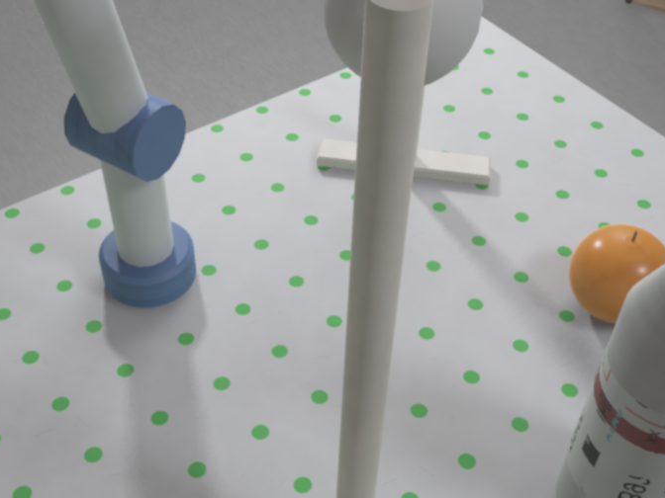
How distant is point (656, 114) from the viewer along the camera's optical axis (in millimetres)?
1972

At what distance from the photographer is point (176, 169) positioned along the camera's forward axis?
2.813 ft

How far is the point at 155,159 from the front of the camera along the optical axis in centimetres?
64.5

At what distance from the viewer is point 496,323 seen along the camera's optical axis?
73.8 centimetres

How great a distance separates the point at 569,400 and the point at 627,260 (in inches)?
4.48

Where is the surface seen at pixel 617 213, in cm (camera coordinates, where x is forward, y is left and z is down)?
(83.1, -25.6, -3.2)

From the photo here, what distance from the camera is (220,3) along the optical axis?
223.0 cm

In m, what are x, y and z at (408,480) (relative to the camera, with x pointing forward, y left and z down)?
(0.638, -0.052, 0.160)

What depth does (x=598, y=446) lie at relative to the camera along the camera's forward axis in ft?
1.82

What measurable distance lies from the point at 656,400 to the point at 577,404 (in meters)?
0.19

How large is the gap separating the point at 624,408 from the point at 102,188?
51.0 centimetres

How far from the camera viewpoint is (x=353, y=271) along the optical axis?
394 millimetres

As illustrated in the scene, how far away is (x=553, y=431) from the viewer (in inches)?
26.33

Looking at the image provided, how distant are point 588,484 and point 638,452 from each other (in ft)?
0.20

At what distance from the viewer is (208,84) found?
2.00m

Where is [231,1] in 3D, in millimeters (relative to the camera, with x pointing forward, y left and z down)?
(2238, 244, -597)

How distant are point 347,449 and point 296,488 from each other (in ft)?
0.52
